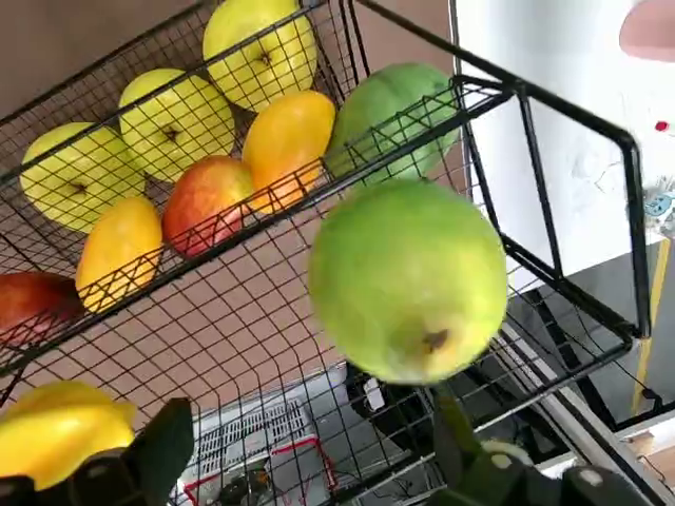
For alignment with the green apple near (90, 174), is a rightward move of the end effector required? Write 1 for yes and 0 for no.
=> 0
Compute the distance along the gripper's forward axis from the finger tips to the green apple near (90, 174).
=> Approx. 247 millimeters.
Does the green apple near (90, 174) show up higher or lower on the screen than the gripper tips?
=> Higher.
